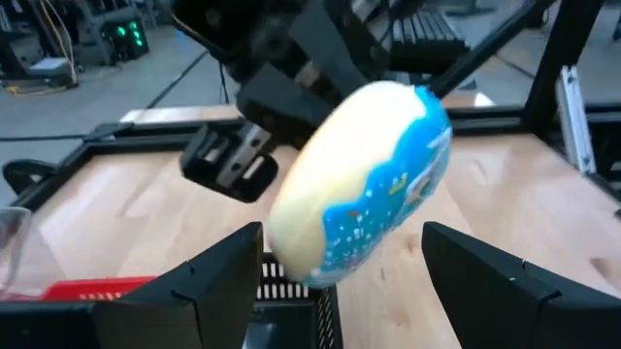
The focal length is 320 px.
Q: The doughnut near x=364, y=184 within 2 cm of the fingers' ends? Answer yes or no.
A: No.
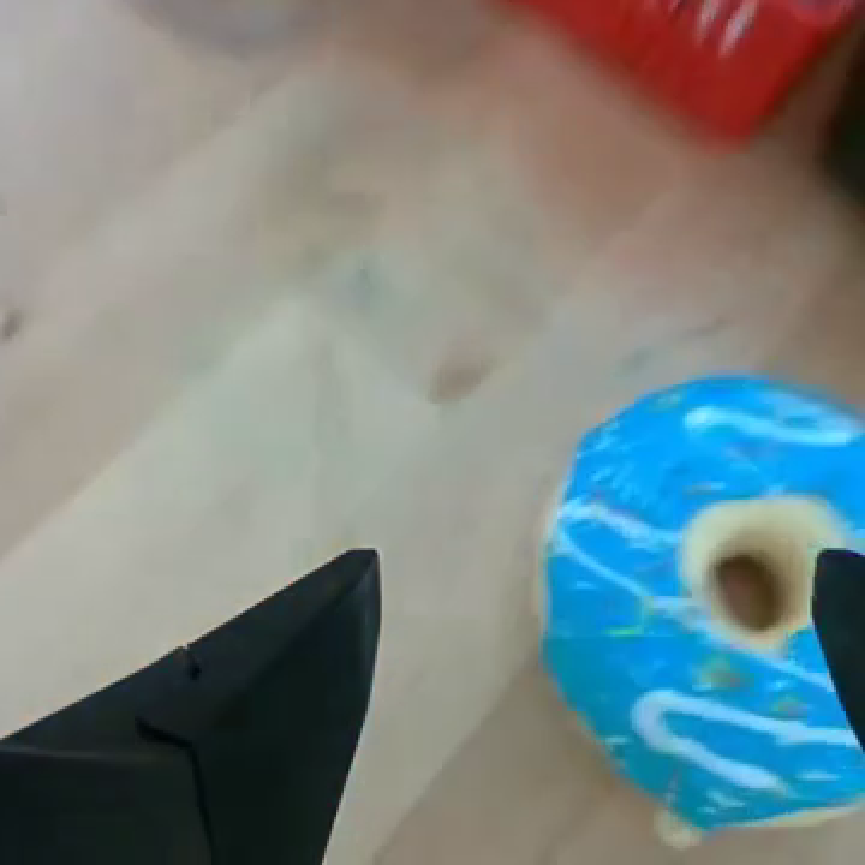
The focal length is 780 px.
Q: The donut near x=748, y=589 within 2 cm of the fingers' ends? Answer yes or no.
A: No.
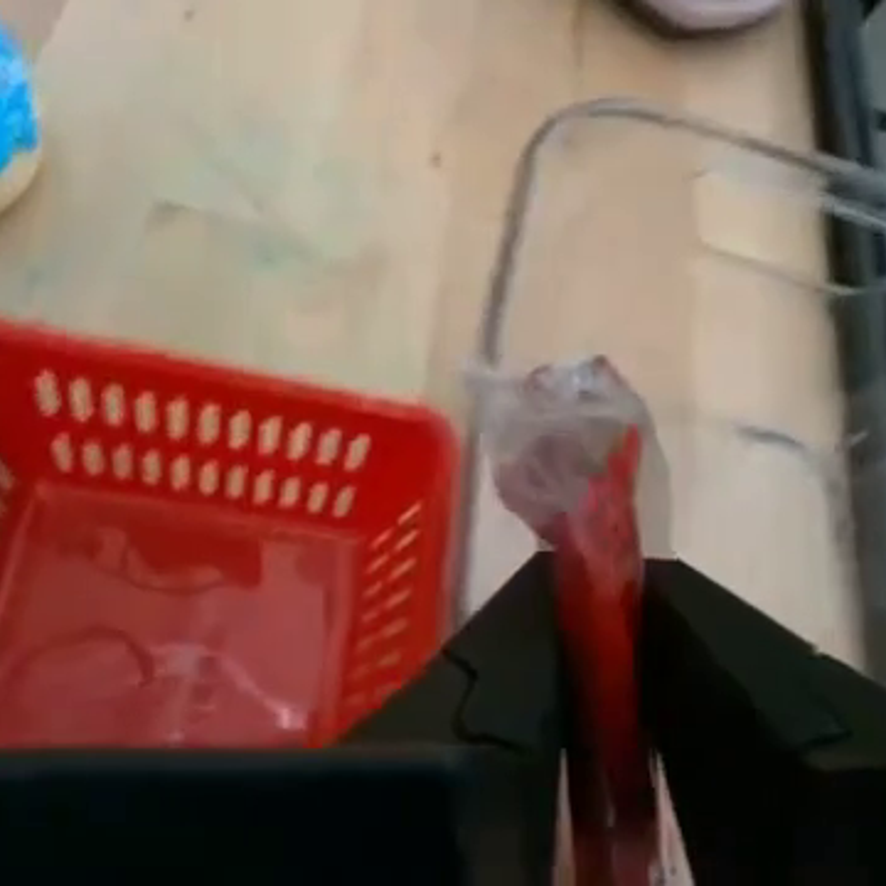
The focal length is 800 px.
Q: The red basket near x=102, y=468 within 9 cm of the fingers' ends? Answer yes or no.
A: No.
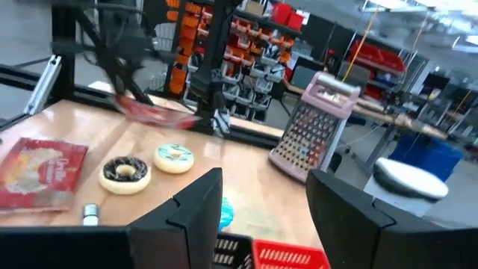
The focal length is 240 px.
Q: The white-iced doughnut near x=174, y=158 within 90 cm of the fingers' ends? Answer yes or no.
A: Yes.
